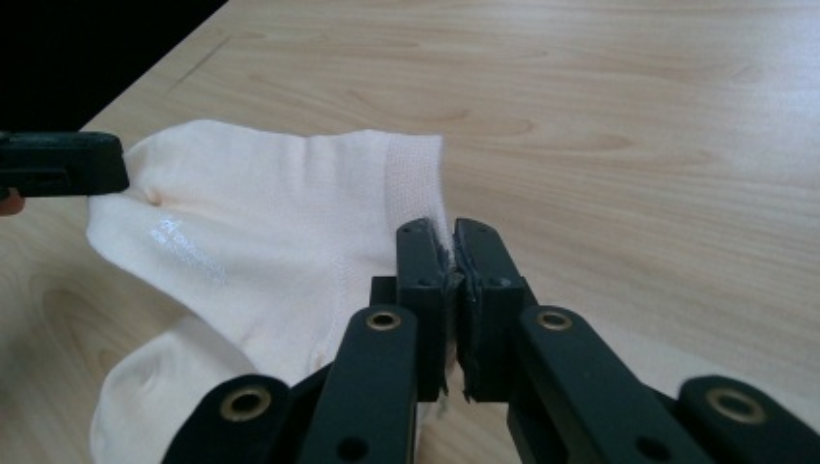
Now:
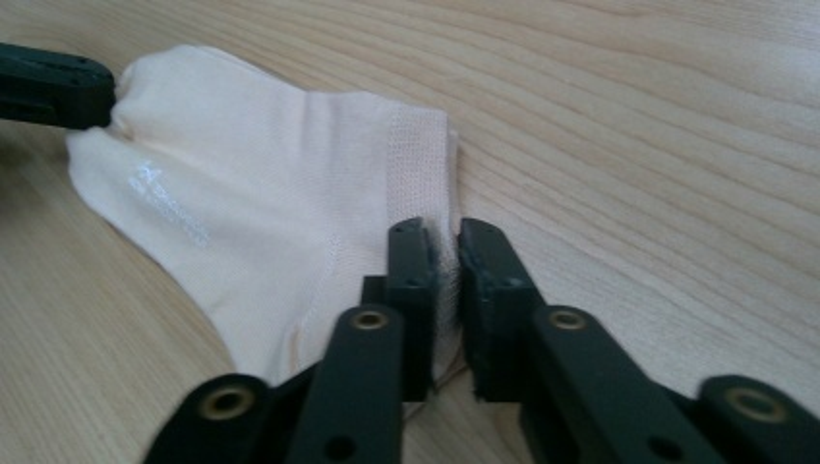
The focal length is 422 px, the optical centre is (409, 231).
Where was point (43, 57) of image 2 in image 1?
moved
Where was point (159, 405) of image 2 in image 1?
out of view
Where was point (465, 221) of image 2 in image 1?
on the gripper
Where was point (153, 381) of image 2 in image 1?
out of view
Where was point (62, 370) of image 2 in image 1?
out of view
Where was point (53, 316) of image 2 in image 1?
out of view
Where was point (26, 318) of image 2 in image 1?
out of view
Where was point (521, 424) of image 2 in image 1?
on the gripper
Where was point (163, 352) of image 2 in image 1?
out of view
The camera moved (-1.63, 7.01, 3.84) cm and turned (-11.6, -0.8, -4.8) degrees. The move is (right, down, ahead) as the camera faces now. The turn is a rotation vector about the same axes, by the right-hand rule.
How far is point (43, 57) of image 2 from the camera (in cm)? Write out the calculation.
Same point in image 1: it moved, so can't triangulate
Estimated depth ≈ 16.5 cm
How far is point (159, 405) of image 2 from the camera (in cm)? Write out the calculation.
Same point in image 1: out of view, so can't triangulate
Estimated depth ≈ 12.5 cm
